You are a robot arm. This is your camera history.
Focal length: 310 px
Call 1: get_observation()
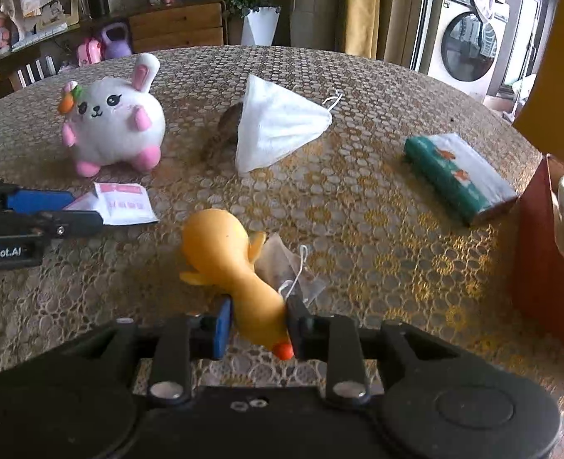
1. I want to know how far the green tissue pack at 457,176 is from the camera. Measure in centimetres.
26.3 cm
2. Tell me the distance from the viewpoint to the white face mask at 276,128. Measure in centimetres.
26.8 cm
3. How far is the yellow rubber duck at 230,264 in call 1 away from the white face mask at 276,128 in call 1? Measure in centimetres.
16.6 cm
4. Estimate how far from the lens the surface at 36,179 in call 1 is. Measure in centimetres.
27.4 cm
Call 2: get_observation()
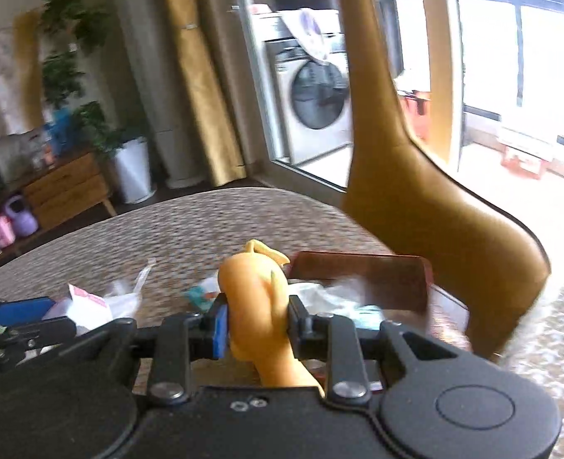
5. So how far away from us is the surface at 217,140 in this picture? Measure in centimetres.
168.0 cm
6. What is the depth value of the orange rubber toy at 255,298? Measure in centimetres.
12.8 cm
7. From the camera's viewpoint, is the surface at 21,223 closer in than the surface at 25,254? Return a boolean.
false
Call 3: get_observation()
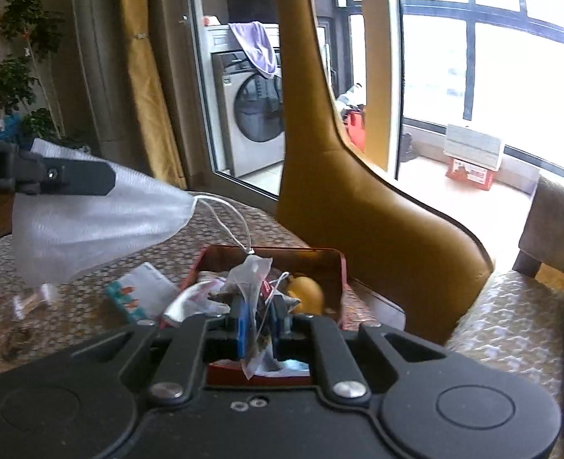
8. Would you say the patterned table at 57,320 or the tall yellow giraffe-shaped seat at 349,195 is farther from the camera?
the tall yellow giraffe-shaped seat
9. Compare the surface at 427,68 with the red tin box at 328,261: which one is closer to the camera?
the red tin box at 328,261
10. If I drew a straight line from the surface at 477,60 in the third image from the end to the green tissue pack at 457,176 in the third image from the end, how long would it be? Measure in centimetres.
189.2 cm
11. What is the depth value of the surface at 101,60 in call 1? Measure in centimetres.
136.0 cm
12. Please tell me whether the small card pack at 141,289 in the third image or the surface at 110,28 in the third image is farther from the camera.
the surface at 110,28 in the third image
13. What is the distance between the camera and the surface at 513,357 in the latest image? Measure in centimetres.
32.1 cm
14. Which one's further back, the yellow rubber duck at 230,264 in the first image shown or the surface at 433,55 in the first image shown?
the surface at 433,55 in the first image shown
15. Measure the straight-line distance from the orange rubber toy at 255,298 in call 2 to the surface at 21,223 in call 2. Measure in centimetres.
200.5 cm
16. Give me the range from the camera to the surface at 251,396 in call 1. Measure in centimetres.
5.6 cm
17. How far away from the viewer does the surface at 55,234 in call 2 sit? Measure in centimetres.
157.5 cm
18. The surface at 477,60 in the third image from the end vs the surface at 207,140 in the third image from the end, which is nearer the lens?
the surface at 207,140 in the third image from the end
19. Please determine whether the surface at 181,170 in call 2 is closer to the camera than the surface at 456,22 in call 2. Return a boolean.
false
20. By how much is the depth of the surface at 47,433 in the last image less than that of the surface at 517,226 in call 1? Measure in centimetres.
22.5 cm
